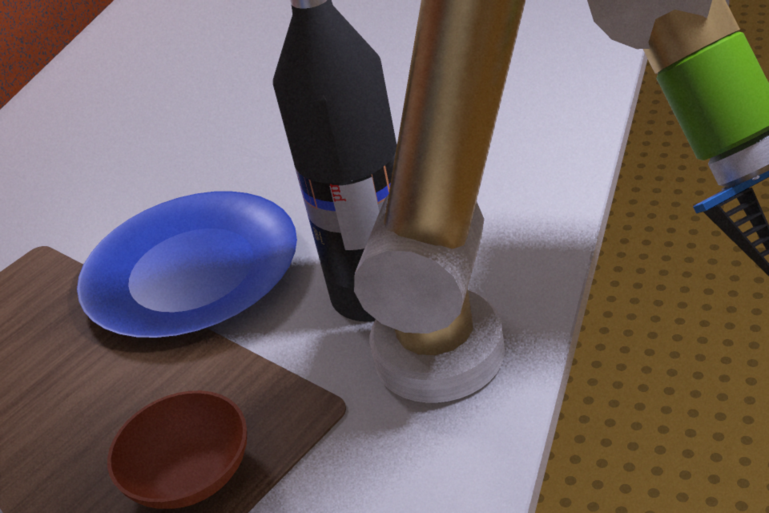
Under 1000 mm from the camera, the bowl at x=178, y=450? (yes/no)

Yes.

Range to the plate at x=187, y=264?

The camera is 1035 mm from the plate at x=187, y=264.

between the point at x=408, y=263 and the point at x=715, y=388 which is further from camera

The point at x=715, y=388 is more distant.

